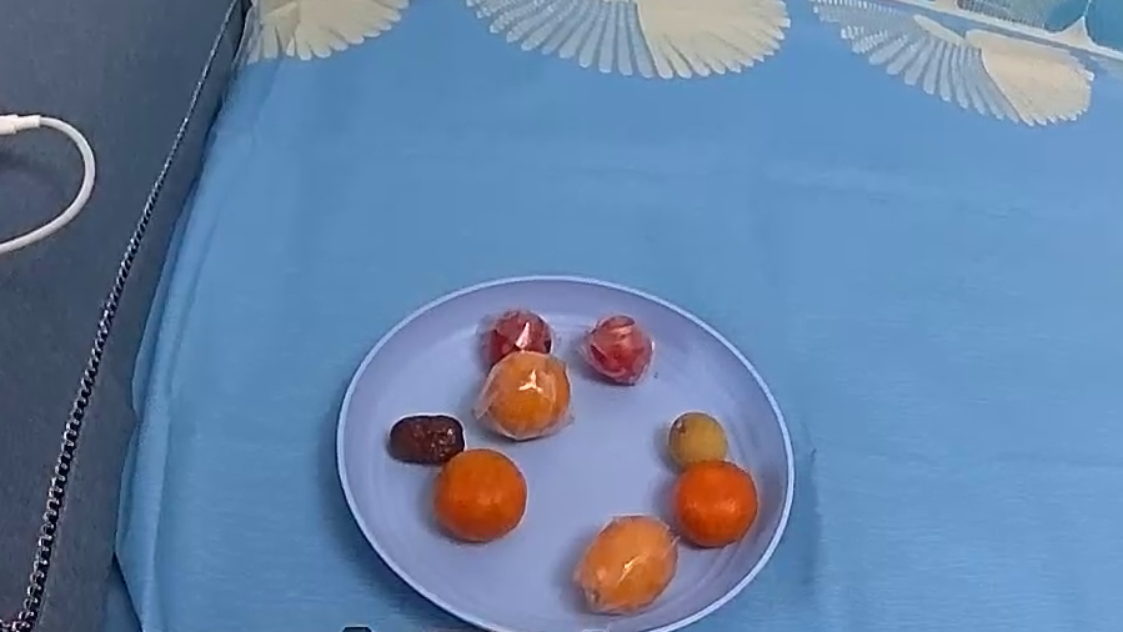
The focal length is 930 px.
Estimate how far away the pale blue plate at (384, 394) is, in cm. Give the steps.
Real size ≈ 20.2 cm
Edge pixels: (338, 414), (790, 506)
Apparent size = √((790 - 338)² + (506 - 414)²) = 461 px
Depth = focal length · real size / apparent size = 930 · 20.2 / 461 = 40.8 cm
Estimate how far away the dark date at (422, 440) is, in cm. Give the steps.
Real size ≈ 3.3 cm
Edge pixels: (387, 440), (464, 440)
Apparent size = 464 - 387 = 77 px
Depth = focal length · real size / apparent size = 930 · 3.3 / 77 = 39.9 cm
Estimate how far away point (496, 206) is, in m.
0.535
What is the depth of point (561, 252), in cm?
51.3
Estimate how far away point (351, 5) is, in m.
0.674
